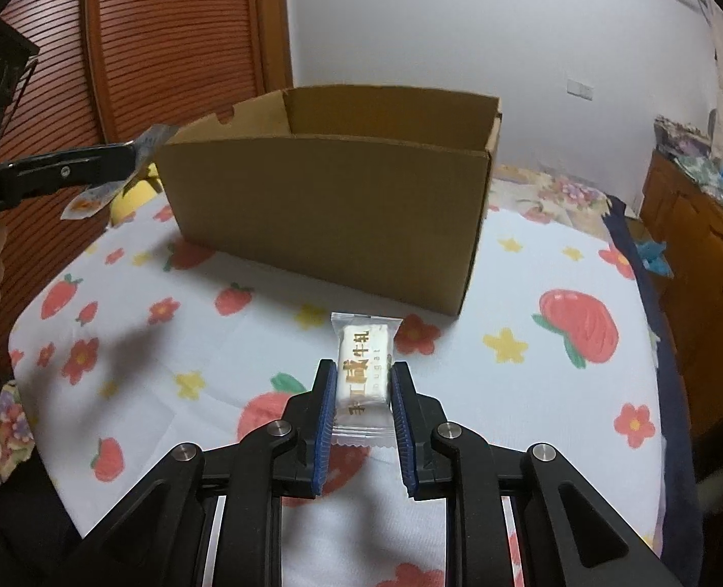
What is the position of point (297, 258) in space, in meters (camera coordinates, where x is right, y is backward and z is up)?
(-0.052, -0.250, 0.028)

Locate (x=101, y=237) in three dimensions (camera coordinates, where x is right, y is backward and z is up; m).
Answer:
(-0.397, -0.351, 0.083)

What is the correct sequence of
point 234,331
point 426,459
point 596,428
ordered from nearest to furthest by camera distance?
point 426,459, point 596,428, point 234,331

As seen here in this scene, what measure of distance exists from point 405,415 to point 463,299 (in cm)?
14.1

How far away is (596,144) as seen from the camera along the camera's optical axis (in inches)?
54.24

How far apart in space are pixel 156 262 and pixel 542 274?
1.294ft

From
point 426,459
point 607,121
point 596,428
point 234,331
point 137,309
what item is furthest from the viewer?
point 607,121

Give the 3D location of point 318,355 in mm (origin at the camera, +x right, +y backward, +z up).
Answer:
(-28, -205, -41)

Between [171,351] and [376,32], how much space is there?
2142 millimetres

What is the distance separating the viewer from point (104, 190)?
107 mm

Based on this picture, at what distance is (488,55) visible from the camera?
4.402ft

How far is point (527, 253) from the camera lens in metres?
0.269

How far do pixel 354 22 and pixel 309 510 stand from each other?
7.559 ft

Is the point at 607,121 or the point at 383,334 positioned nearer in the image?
the point at 383,334

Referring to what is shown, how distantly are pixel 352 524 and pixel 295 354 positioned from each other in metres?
0.117

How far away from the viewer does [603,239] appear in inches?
31.22

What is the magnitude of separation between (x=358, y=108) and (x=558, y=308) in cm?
33.4

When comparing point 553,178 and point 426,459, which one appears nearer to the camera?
point 426,459

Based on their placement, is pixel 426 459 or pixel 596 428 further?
pixel 596 428

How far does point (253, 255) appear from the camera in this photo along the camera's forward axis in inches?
10.79

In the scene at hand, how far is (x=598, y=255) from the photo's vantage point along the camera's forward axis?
0.263m

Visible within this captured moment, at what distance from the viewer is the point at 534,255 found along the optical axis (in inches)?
10.52

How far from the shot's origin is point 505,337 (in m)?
0.205
